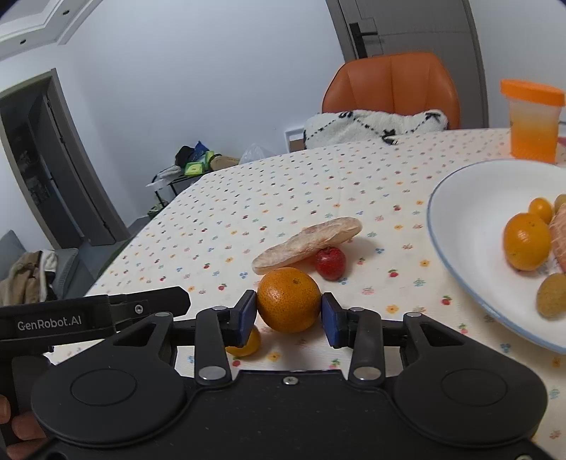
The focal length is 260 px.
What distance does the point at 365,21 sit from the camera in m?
1.09

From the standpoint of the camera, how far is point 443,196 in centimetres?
17.5

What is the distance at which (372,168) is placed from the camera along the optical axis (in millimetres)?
327

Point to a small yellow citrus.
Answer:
[247, 348]

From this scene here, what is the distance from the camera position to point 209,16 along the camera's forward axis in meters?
1.21

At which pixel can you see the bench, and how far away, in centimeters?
(247, 198), 36.1 centimeters

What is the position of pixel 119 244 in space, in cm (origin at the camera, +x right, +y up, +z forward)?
(-180.5, -11.2, 236.3)

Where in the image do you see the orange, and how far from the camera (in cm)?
(287, 299), 12.7 cm

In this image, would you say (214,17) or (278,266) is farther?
(214,17)

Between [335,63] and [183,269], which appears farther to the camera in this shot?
[335,63]

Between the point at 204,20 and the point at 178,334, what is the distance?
1907mm

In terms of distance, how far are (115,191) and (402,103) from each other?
2601 mm

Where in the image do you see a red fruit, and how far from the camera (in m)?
[330,262], 0.185 m

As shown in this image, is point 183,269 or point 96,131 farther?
point 96,131

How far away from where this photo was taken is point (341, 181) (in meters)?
0.32

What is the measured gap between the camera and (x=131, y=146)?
1937mm

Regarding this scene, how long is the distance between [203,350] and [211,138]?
1.93 meters

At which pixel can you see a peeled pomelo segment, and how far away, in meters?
[307, 241], 0.197 meters

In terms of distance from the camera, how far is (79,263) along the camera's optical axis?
1151 millimetres

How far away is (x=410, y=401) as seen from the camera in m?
0.04

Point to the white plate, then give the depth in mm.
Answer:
(460, 198), 179 mm

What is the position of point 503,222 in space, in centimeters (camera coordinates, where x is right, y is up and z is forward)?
(17.5, 0.9, 16.5)

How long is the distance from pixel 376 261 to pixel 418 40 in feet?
5.17
